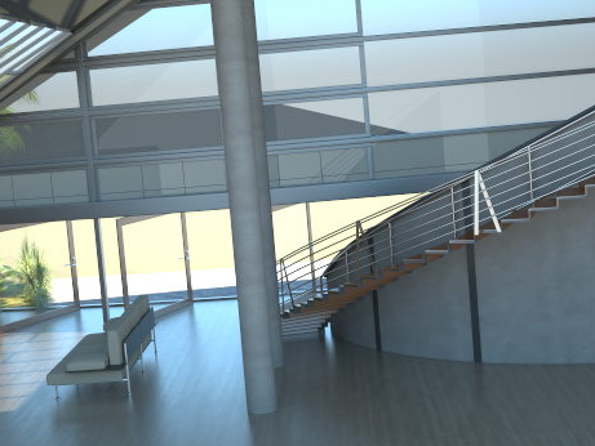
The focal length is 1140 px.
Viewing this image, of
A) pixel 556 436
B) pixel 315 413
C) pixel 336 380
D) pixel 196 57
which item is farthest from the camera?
pixel 196 57

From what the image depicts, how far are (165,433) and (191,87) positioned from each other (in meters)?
8.10

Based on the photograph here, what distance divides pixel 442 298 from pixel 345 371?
1.70 meters

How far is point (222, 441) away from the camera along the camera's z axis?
13281 millimetres

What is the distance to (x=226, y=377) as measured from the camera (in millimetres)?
16276

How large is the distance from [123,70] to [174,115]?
1.23 meters

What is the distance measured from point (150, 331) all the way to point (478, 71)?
740 cm

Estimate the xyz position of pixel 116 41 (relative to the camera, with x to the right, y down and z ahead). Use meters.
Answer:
(-3.21, -3.22, 20.15)

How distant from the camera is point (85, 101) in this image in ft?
66.6

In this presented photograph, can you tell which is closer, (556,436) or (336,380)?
(556,436)

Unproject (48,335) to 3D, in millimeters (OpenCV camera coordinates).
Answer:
(-4420, 2002, 20223)

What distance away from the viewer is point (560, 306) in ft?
50.7

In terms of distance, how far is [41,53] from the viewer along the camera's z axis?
61.8 feet

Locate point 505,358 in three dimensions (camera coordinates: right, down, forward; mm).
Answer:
(2831, 1854, 15798)

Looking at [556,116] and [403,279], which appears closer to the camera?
[403,279]

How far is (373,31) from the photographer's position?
65.8 ft

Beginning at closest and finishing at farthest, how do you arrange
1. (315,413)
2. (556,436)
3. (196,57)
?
(556,436)
(315,413)
(196,57)

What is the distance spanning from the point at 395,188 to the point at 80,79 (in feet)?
19.4

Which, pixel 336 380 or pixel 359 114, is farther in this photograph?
pixel 359 114

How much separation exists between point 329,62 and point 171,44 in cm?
282

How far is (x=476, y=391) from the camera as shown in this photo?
47.8 feet

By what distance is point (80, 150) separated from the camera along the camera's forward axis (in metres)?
20.5

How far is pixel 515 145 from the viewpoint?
20.5m
